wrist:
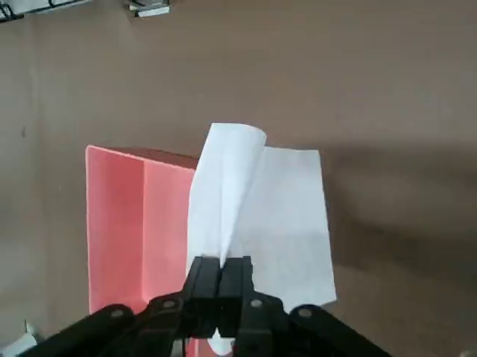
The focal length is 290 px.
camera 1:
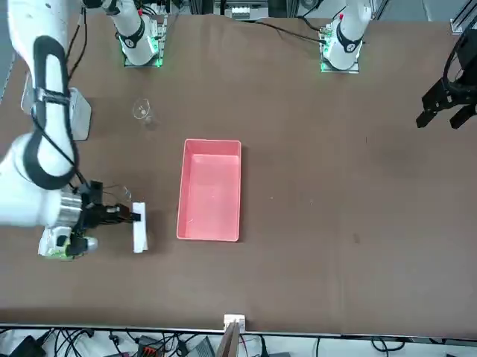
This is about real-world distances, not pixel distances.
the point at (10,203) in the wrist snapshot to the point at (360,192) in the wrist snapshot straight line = 41.9 in
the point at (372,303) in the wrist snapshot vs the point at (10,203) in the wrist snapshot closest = the point at (372,303) in the wrist snapshot
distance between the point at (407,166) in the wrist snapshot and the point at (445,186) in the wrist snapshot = 1.5 in
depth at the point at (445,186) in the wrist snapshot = 10.7 in
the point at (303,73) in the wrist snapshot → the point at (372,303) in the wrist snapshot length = 10.8 in
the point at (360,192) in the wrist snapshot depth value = 12.5 in
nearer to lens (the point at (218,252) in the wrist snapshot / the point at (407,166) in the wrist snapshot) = the point at (218,252) in the wrist snapshot
